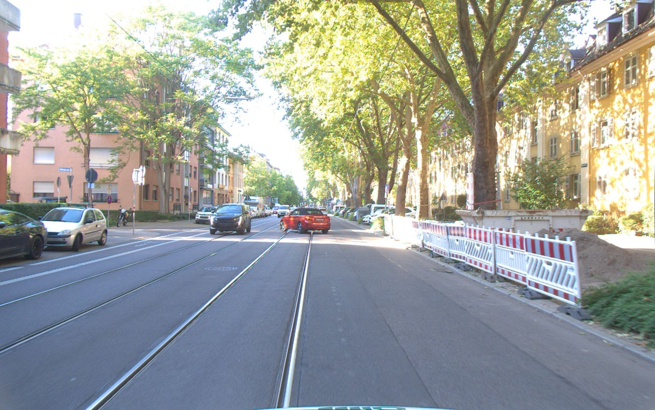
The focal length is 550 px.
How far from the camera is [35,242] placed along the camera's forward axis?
1622cm

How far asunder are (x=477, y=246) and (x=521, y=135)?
124 feet

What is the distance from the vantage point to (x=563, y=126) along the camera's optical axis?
132ft

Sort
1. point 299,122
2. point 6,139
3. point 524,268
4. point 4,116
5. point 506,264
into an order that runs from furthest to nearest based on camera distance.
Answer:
point 299,122 → point 4,116 → point 6,139 → point 506,264 → point 524,268

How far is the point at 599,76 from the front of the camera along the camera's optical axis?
34.3 m

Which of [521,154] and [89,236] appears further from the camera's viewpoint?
[521,154]

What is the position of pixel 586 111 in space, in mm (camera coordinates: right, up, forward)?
(16430, 5550, 35683)

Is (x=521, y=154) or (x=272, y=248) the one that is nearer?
(x=272, y=248)

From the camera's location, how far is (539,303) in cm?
946

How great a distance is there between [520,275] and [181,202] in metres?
56.0

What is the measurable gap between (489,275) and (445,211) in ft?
173

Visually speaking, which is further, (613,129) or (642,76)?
(613,129)

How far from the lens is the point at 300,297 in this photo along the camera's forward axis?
949 cm

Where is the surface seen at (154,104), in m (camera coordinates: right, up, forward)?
(-15.18, 7.92, 46.86)

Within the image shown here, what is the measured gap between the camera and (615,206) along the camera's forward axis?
2932cm

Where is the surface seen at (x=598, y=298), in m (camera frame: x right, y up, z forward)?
(4.04, -1.40, 8.37)

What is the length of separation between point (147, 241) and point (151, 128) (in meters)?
19.1

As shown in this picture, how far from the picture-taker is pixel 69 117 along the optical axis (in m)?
38.8

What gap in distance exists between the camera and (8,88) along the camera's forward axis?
25003 mm

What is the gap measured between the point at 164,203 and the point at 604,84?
35029mm

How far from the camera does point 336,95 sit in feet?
95.9

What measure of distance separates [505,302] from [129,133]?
3470 cm

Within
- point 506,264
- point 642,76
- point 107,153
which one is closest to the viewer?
point 506,264
